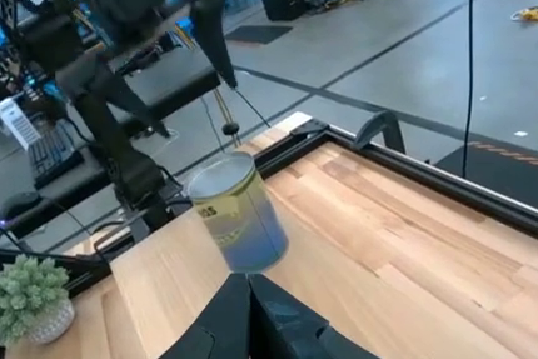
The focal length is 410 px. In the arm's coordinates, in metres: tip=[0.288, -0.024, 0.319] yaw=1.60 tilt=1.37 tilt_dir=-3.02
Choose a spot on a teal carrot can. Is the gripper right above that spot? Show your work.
Teal carrot can: at (228, 193)
Where the gripper would land: below the picture
Gap right in the picture ≈ -0.036 m
Gap up in the picture ≈ 0.214 m
Picture right, in the arm's axes = (cos(yaw), sin(yaw)) = (cos(1.60), sin(1.60)) = (-0.029, 1.000)
Picture up, in the arm's axes = (-sin(yaw), cos(yaw)) = (-1.000, -0.029)
Move = gap right · picture right + gap up · picture up = -0.036 · (-0.029, 1.000) + 0.214 · (-1.000, -0.029) = (-0.213, -0.042) m
Goal = tip + move = (0.288, -0.024) + (-0.213, -0.042) = (0.075, -0.066) m
Length of the move = √((-0.213)² + (-0.042)²) = 0.217 m
Lined up (within 0.02 m)? 0.217 ≥ 0.02, so no
